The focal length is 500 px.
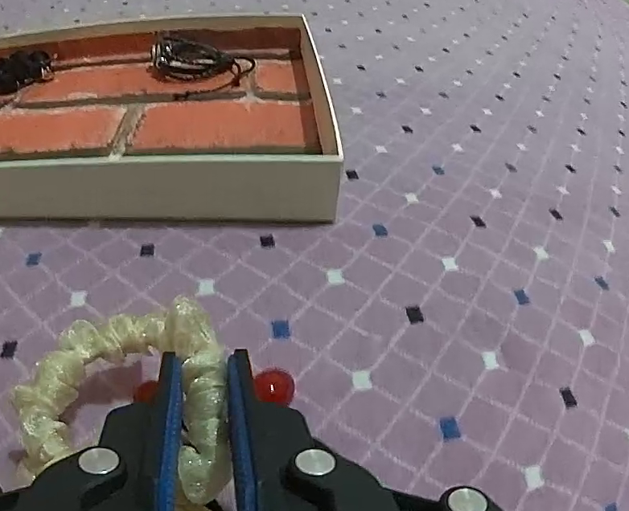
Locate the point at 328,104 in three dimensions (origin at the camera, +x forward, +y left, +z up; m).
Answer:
(0.260, -0.010, 0.080)

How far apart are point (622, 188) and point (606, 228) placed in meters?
0.063

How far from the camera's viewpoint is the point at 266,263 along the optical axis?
0.213 m

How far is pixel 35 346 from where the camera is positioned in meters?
0.168

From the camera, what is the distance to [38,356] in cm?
16.5

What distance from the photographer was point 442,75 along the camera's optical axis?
0.398 meters

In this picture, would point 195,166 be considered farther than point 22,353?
Yes

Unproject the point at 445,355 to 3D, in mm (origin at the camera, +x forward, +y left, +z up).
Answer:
(183, -51, -37)

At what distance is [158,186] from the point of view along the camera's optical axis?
8.51 inches

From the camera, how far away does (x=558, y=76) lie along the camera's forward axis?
43.6cm

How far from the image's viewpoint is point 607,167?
0.311m

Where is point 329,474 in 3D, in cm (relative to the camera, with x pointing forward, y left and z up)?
(7.4, -0.4, -3.5)

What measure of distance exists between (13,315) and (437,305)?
176mm

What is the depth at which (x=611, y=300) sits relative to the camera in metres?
0.212

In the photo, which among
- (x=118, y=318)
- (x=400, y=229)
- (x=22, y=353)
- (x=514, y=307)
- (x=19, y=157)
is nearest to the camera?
(x=118, y=318)

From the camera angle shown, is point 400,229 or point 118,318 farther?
point 400,229

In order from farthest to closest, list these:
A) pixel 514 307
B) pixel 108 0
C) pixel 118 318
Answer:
pixel 108 0 > pixel 514 307 > pixel 118 318

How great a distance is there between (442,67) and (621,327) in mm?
291

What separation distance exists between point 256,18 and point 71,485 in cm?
40.7

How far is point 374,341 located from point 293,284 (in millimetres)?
42

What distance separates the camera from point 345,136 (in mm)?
304

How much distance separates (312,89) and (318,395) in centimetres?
23.1

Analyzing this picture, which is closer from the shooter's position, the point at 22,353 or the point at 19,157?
the point at 22,353
